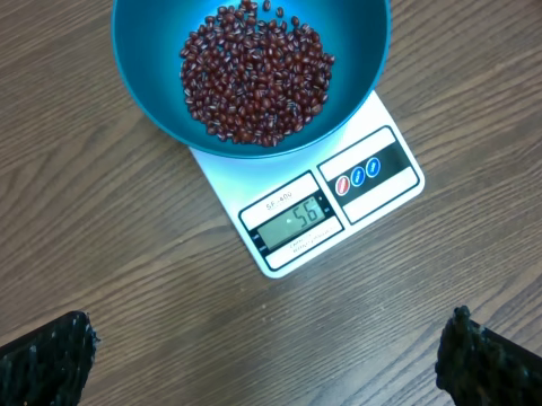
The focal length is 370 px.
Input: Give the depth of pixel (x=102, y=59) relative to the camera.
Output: The picture puts pixel (x=102, y=59) at a depth of 32.5 centimeters.
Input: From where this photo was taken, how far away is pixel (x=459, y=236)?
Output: From where the picture was taken, pixel (x=459, y=236) is about 30.7 centimeters away.
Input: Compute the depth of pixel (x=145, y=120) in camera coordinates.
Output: From the lens, pixel (x=145, y=120) is about 31.9 centimeters away.
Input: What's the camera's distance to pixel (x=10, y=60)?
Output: Along the camera's viewing axis, pixel (x=10, y=60) is 32.5 centimeters out.
